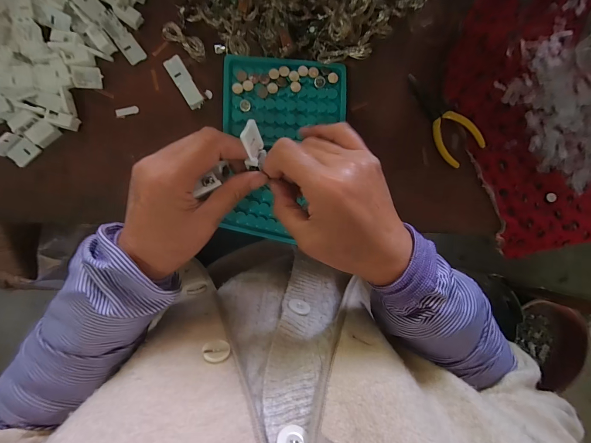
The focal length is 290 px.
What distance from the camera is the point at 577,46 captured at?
366 millimetres

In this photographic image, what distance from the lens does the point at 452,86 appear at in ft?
1.15

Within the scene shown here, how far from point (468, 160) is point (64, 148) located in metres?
0.47

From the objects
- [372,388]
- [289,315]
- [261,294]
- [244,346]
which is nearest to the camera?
[372,388]

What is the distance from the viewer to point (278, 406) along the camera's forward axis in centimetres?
21.4

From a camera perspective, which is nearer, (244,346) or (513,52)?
(244,346)

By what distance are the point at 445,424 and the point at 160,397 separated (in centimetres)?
21.0

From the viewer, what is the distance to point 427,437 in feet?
0.62

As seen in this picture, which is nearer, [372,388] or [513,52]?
[372,388]

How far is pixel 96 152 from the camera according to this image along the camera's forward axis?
323 millimetres

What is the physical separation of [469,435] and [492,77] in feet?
1.25

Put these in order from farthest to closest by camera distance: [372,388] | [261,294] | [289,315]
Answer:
1. [261,294]
2. [289,315]
3. [372,388]

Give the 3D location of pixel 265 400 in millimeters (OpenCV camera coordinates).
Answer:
(-23, 135, 217)

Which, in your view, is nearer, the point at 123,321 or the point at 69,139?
the point at 123,321

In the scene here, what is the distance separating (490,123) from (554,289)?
1.201ft

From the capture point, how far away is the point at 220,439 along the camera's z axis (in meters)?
0.18

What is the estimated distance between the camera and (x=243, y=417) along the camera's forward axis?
198 mm

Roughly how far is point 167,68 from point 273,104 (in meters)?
0.12

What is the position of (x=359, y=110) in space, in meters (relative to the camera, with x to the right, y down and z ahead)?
(0.076, -0.134, 0.346)

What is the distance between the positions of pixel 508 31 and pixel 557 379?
152.0 centimetres

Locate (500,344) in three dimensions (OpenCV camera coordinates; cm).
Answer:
(20.3, 12.2, 28.5)

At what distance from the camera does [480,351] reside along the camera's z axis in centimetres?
26.2

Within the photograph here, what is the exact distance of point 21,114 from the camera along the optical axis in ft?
0.96
